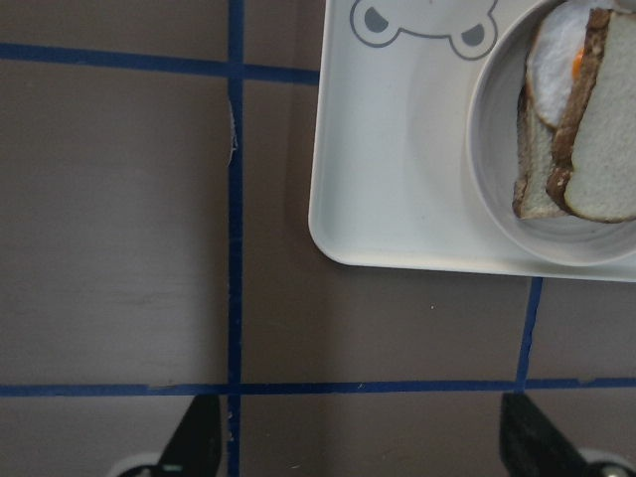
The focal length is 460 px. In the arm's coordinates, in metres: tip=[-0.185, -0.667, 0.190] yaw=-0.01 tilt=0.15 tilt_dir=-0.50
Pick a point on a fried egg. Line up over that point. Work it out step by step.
Fried egg: at (554, 62)
Spot straight below the gripper: (304, 270)
Offset right in the image ≈ 0.170 m
Offset up in the image ≈ 0.145 m
Image right, in the arm's axes = (cos(yaw), sin(yaw)) = (cos(-0.01), sin(-0.01)) = (1.000, -0.010)
Image up, in the arm's axes = (-sin(yaw), cos(yaw)) = (0.010, 1.000)
Move = offset right × image right + offset up × image up = 0.170 × (1.000, -0.010) + 0.145 × (0.010, 1.000) = (0.171, 0.143) m
New position = tip + move = (-0.185, -0.667) + (0.171, 0.143) = (-0.014, -0.524) m
Length of the move = √(0.171² + 0.143²) = 0.223 m
Lined up before moving (within 0.02 m)? 0.223 ≥ 0.02, so no
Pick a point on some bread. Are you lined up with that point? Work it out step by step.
Bread: at (608, 130)
Spot straight below the gripper: (304, 270)
Offset right in the image ≈ 0.200 m
Offset up in the image ≈ 0.098 m
Image right, in the arm's axes = (cos(yaw), sin(yaw)) = (cos(-0.01), sin(-0.01)) = (1.000, -0.010)
Image up, in the arm's axes = (-sin(yaw), cos(yaw)) = (0.010, 1.000)
Move = offset right × image right + offset up × image up = 0.200 × (1.000, -0.010) + 0.098 × (0.010, 1.000) = (0.201, 0.096) m
New position = tip + move = (-0.185, -0.667) + (0.201, 0.096) = (0.016, -0.571) m
Length of the move = √(0.201² + 0.096²) = 0.223 m
Lined up (within 0.02 m)? 0.223 ≥ 0.02, so no
